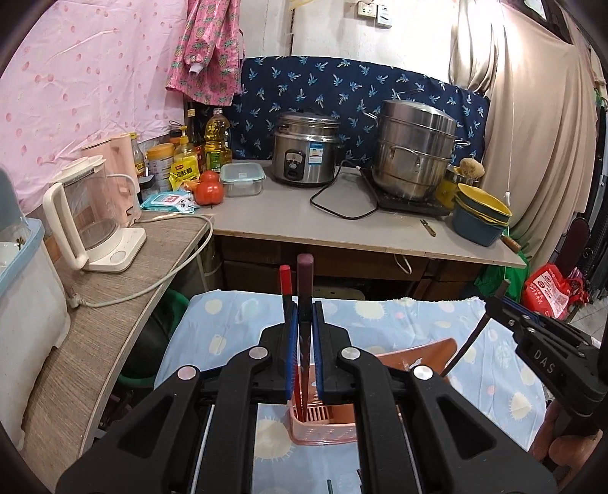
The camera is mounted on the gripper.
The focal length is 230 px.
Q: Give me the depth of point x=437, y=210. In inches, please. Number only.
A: 28.5
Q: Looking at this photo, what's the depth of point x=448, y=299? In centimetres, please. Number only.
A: 84.6
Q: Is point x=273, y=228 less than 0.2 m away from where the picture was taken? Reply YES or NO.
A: NO.
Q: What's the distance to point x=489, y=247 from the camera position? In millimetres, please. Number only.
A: 630
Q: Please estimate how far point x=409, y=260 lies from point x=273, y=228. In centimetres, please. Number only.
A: 43.1
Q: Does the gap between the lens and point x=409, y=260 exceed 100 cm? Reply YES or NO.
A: NO.
